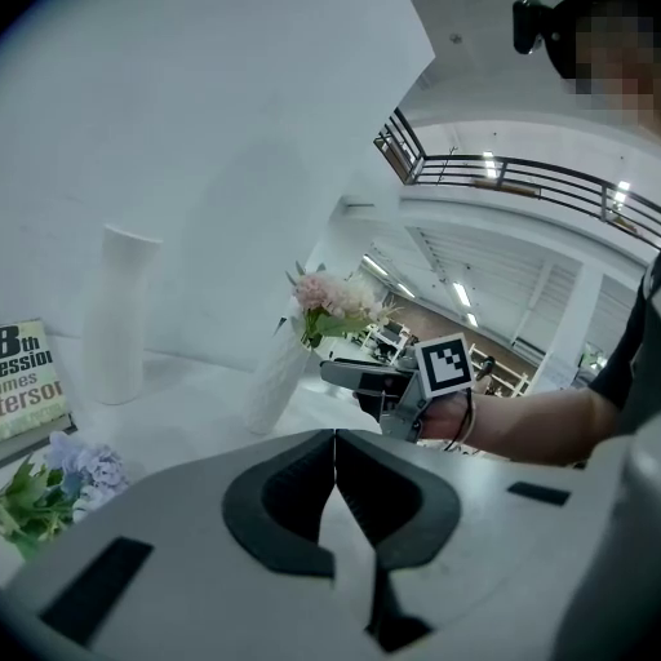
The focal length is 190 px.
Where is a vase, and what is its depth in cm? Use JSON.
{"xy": [273, 384], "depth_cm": 28.4}
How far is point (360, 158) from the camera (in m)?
0.399
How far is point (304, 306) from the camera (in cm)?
23.1
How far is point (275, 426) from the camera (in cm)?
34.1
